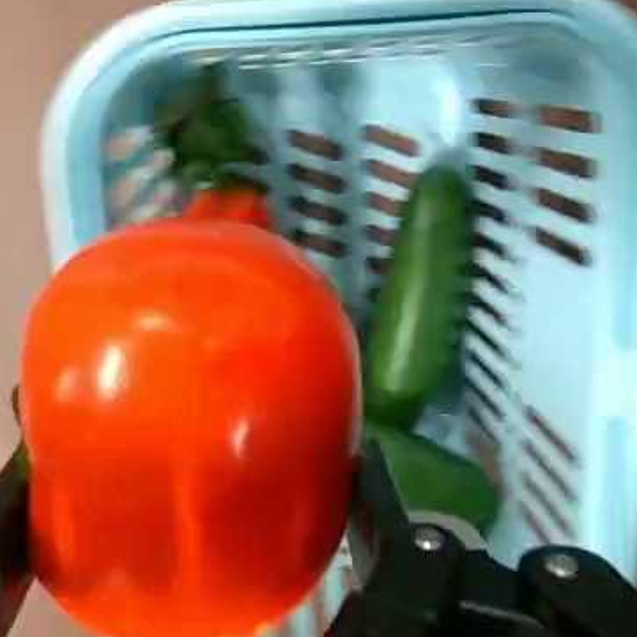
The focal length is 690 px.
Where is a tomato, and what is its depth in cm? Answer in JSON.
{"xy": [190, 420], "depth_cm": 10.9}
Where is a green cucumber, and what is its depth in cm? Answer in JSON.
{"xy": [420, 291], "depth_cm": 34.0}
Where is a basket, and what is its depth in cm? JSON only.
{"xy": [381, 9], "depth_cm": 20.5}
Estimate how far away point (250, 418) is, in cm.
11.1
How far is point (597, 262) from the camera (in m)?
0.245
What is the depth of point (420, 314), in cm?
34.1
